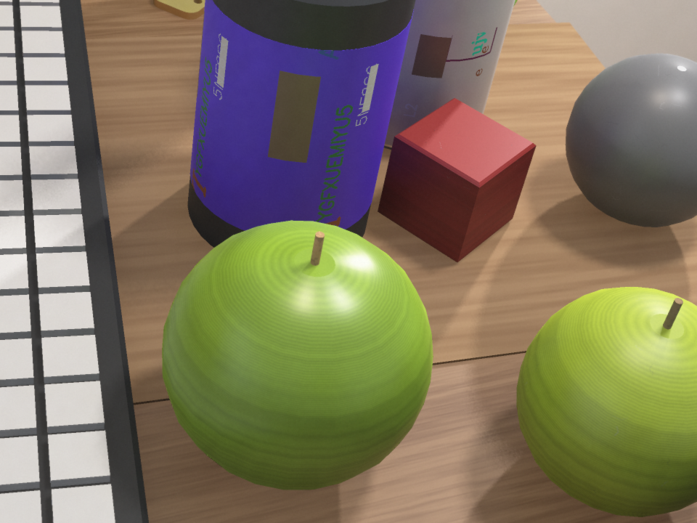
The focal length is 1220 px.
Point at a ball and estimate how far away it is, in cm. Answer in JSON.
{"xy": [638, 140], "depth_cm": 44.0}
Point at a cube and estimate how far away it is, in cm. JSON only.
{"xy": [454, 178], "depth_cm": 43.1}
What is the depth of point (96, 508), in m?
0.329
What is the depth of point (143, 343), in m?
0.397
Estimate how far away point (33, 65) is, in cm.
47.4
